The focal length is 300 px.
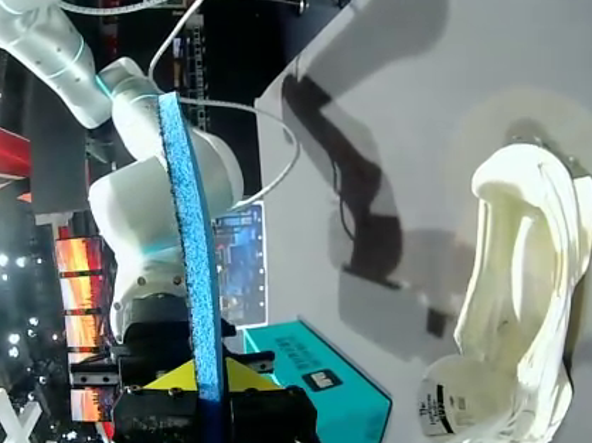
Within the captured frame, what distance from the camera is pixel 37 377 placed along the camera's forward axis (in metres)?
3.761

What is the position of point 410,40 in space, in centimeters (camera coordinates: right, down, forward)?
(15.7, -22.8, 31.2)

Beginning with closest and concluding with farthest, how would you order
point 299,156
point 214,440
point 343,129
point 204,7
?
point 214,440 → point 343,129 → point 299,156 → point 204,7

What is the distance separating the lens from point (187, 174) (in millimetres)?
83

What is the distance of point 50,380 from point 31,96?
5990mm

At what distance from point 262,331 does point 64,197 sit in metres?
1.984

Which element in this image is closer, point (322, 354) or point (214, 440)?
point (214, 440)

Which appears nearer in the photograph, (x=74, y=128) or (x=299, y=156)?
(x=299, y=156)

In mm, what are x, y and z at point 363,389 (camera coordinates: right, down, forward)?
(119, 257, 413)

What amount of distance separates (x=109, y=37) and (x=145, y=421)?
2961 millimetres

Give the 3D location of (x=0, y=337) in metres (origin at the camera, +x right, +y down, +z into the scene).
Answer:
(-5.071, 1.975, 3.015)

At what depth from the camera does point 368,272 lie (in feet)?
1.500

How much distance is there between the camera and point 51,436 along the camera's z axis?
11.378 feet

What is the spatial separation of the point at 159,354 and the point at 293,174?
58.5cm

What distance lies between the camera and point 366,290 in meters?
0.463

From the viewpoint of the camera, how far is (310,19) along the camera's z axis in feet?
6.117

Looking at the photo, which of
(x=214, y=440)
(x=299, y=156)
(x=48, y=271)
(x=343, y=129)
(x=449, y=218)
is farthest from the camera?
(x=48, y=271)

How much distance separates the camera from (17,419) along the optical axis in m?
2.384

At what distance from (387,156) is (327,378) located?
1.166 ft

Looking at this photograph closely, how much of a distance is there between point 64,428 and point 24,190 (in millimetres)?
5360

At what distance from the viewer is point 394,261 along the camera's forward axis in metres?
0.400

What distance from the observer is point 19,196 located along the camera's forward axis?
12.474 feet

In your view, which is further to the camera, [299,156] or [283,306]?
[283,306]
